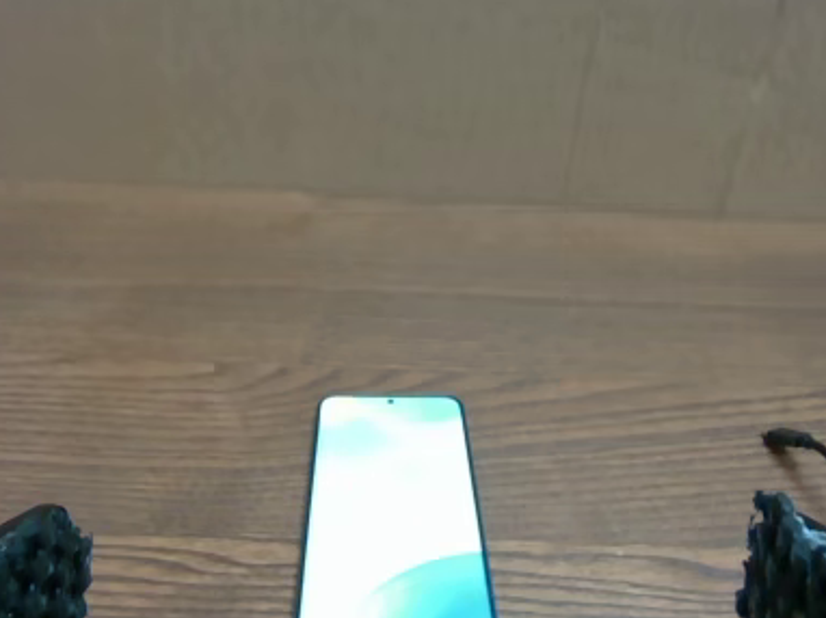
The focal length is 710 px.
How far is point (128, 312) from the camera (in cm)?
43.9
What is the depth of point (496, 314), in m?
0.466
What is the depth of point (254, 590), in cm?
27.6
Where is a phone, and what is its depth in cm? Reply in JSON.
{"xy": [394, 601], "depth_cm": 26.6}
